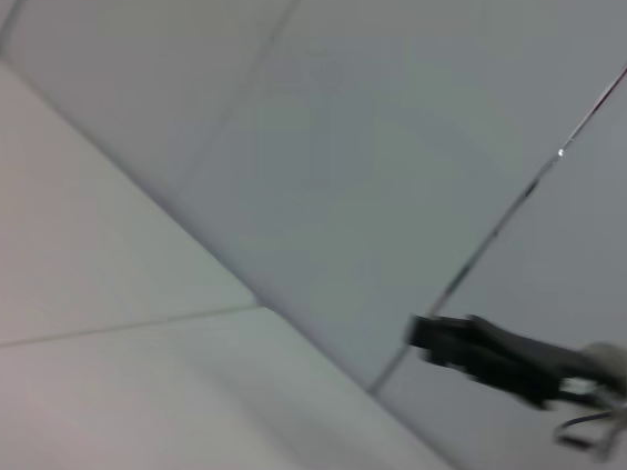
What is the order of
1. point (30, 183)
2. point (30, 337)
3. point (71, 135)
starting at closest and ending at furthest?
1. point (30, 337)
2. point (30, 183)
3. point (71, 135)

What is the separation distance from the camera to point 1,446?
1.334ft

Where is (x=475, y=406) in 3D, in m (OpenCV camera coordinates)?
(0.183, 0.193, 0.770)

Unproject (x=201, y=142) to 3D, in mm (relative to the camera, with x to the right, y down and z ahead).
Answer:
(-153, -126, 920)

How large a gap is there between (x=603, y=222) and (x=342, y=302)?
1.008ft

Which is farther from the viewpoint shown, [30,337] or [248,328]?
[248,328]

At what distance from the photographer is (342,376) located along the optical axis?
83.0cm

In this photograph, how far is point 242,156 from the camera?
0.891 metres

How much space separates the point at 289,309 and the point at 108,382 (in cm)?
37.0

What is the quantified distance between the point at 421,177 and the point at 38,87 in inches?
24.31

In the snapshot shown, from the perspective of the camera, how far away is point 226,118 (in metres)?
0.900

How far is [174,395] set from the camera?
1.860ft

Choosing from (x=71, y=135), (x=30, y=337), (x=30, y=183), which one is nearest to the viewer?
(x=30, y=337)

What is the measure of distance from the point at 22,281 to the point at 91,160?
0.376m

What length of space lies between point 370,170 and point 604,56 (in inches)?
10.82

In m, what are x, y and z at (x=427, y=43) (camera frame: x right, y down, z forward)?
(0.131, -0.219, 0.781)

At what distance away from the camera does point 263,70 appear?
873mm

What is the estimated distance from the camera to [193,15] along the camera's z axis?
0.917 m

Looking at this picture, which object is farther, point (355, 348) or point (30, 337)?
point (355, 348)

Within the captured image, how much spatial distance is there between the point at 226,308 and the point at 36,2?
0.600 metres

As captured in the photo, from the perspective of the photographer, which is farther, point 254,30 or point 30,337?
point 254,30

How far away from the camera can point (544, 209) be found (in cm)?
73.1

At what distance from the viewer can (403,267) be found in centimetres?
79.8
